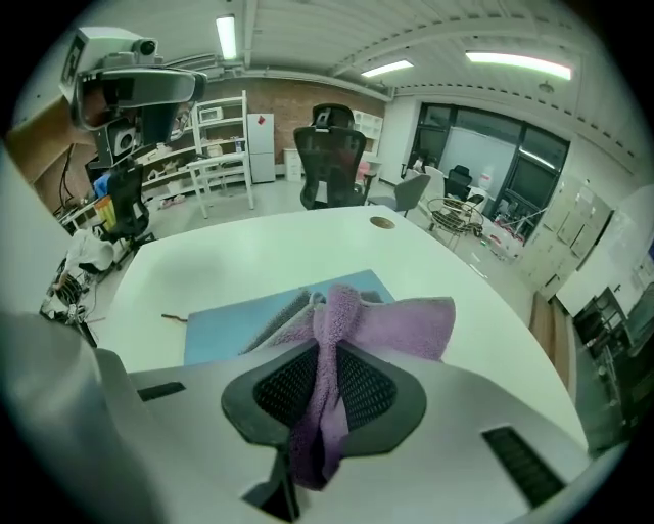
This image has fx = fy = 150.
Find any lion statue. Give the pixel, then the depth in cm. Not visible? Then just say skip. skip
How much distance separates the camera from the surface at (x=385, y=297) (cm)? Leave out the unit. 16.2
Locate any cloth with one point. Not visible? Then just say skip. (x=409, y=321)
